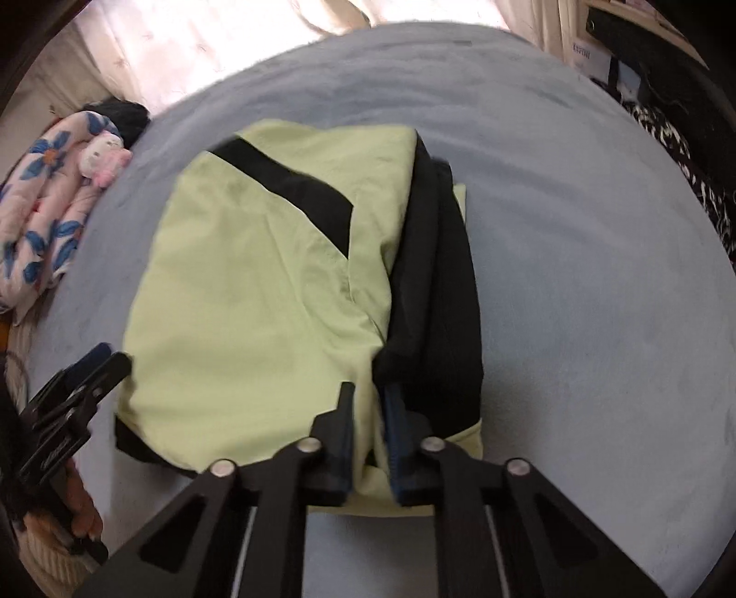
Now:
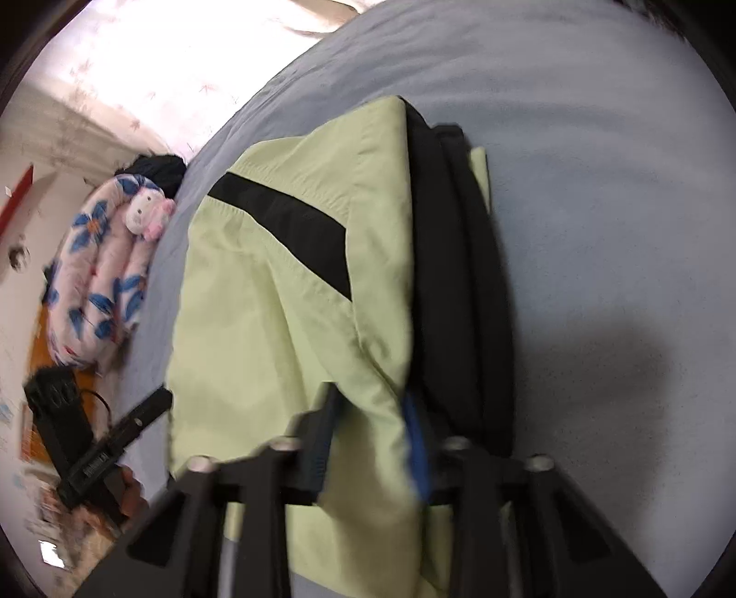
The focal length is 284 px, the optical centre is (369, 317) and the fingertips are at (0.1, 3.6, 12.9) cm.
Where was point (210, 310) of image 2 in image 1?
[199, 257]
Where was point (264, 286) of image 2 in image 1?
[266, 244]
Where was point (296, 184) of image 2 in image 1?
[313, 166]
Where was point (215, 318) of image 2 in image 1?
[203, 265]
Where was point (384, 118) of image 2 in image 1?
[402, 142]
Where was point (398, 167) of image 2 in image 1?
[404, 178]
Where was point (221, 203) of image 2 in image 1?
[225, 163]
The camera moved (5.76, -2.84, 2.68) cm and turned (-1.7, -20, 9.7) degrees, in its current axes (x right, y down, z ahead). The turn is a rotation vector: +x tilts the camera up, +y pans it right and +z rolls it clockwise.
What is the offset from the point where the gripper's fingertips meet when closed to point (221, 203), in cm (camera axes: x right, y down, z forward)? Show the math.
Same point in image 1: (225, 163)
Lens distortion: large, but it has little effect on this depth
Without the rotation = (225, 163) rotated by (1.7, 20, -9.7) degrees = (312, 187)
Shift in x = 312 - 221 = 91 px
Pixels from centre = 312 - 369 = -57 px
Depth = (focal length · move right - pixels from centre · move ahead) / shift = (284 · 5.76 - (-57) · 2.68) / 91 = (1635.84 - (-152.76)) / 91 = 1788.6 / 91 = 19.7 cm
Right of the camera ≈ -12.3 cm
Down from the camera ≈ -9.4 cm
From the fingertips = (right, down, depth) - fingertips = (-12.3, -9.4, 19.7) - (0.1, 3.6, 12.9) = (-12.4, -13.0, 6.8) cm
Between the fingers? no
